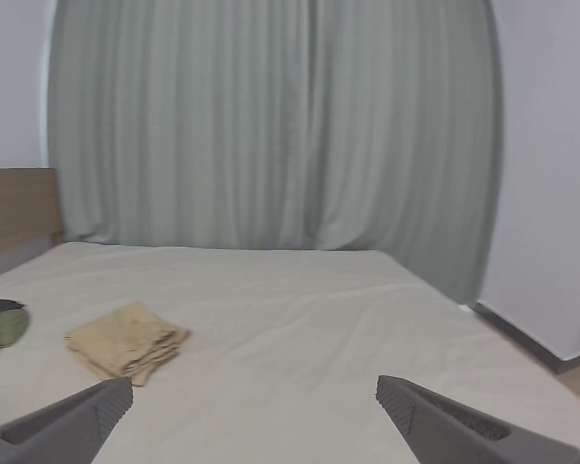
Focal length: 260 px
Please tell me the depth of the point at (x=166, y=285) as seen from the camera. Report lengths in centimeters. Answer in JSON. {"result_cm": 88.1}
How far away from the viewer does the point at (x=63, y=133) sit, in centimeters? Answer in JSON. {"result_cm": 115.2}
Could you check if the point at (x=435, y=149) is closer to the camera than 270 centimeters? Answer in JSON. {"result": true}
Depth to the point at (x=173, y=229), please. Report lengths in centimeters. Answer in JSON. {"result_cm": 143.1}
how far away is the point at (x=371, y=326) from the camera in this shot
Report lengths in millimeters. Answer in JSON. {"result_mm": 715}
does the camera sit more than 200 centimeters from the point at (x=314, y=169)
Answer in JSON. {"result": false}
